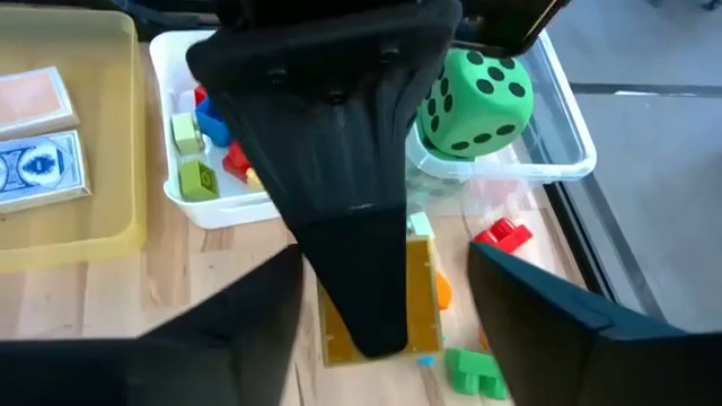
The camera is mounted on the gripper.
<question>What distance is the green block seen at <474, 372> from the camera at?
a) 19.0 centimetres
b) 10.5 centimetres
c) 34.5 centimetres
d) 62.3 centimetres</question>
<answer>c) 34.5 centimetres</answer>
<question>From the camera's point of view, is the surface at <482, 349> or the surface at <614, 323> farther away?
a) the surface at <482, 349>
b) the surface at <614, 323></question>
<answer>a) the surface at <482, 349></answer>
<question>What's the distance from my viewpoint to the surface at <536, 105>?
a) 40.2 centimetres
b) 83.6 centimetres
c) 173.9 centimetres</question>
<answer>a) 40.2 centimetres</answer>
